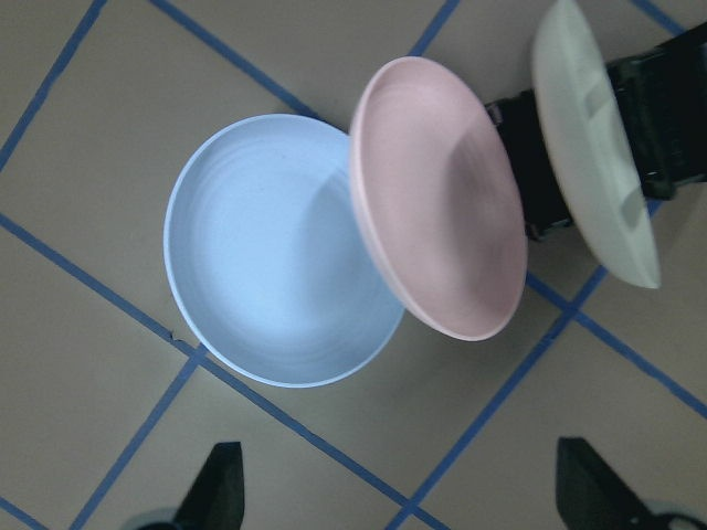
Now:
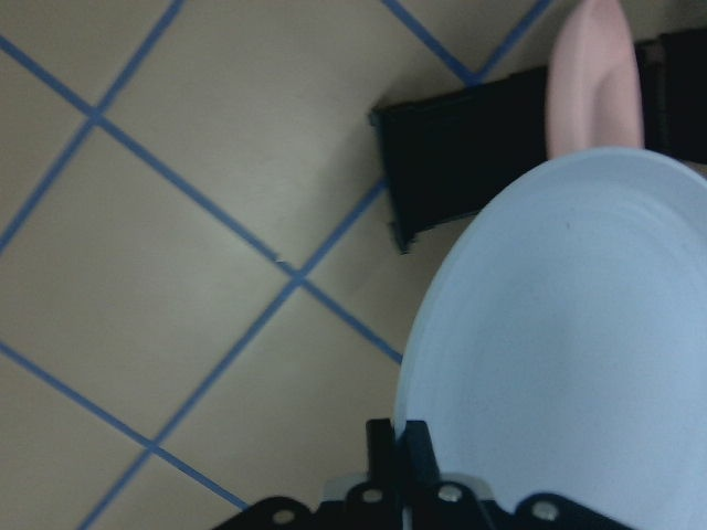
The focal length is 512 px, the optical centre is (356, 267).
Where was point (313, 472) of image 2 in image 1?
out of view
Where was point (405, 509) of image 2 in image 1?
on the gripper
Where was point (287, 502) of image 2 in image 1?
on the gripper
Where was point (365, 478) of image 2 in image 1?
on the gripper
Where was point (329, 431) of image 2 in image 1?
out of view
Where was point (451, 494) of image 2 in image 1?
on the gripper
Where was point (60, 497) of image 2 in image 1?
out of view
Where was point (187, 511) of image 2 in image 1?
out of view
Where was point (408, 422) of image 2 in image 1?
on the gripper
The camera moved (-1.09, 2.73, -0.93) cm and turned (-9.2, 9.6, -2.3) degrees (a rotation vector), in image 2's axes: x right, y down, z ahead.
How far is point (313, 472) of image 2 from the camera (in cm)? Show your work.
Same point in image 1: out of view, so can't triangulate
Depth by eye ≈ 55.6 cm
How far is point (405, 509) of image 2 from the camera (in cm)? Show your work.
Same point in image 1: it moves with the camera, so can't triangulate
Depth by eye ≈ 12.3 cm
